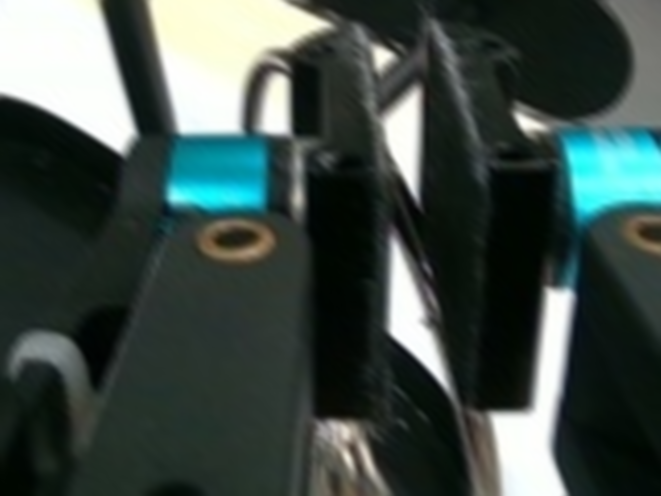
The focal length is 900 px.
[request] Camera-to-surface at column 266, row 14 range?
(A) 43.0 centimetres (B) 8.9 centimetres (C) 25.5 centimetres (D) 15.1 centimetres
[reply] (A)
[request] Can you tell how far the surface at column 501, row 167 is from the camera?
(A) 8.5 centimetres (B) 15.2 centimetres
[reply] (A)
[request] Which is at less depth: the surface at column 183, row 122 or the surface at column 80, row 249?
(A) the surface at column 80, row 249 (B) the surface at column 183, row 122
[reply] (A)
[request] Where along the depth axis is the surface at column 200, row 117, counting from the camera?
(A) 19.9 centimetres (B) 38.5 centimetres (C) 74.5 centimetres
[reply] (B)
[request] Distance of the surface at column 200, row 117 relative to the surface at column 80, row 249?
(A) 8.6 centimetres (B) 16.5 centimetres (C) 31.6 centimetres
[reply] (A)
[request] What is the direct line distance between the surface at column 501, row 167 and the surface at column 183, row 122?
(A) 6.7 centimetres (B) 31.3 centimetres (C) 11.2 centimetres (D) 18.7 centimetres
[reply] (B)
